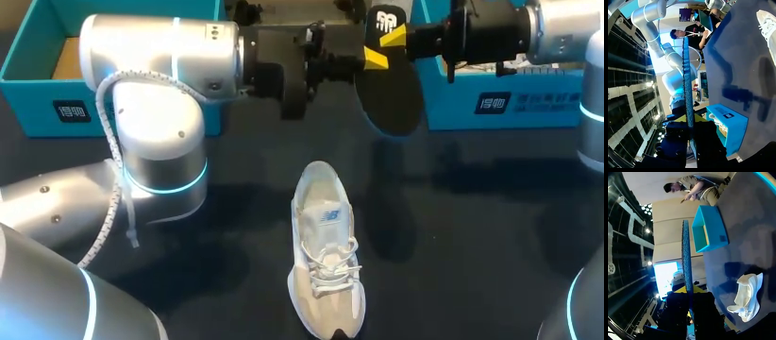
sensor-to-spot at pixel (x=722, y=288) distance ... 0.56 m
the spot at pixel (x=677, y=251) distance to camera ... 2.08 m
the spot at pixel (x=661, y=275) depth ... 1.78 m
